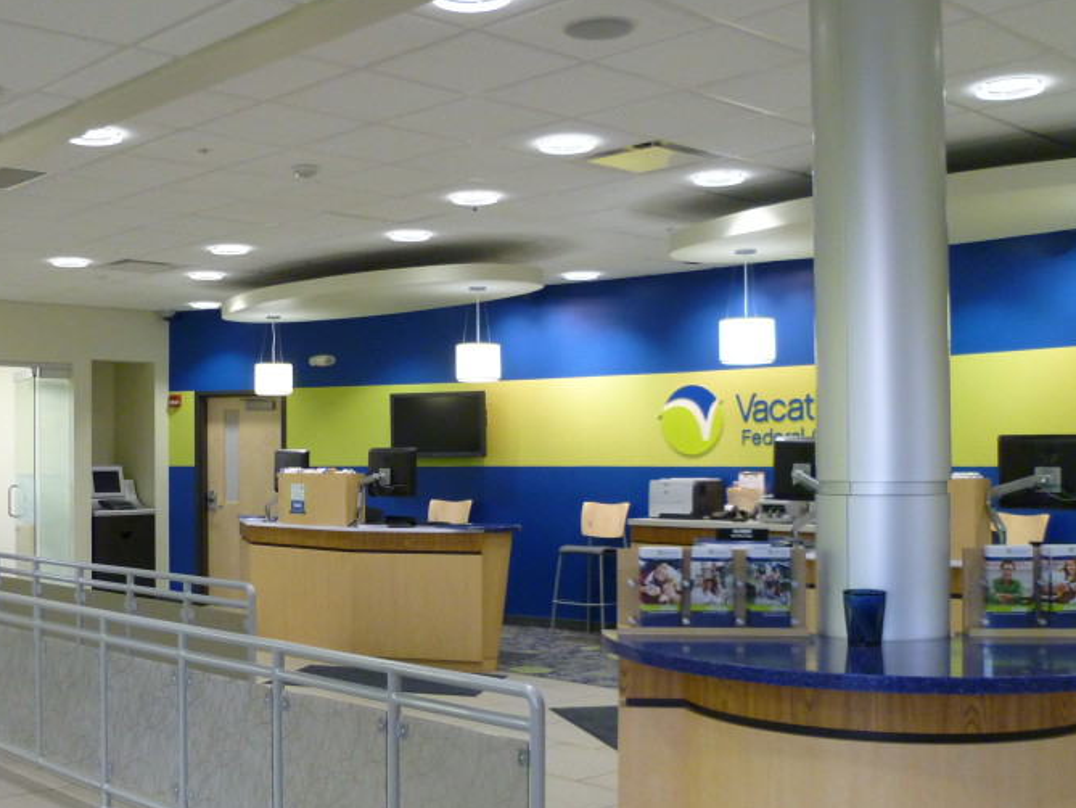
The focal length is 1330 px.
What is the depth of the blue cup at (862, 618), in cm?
366.0
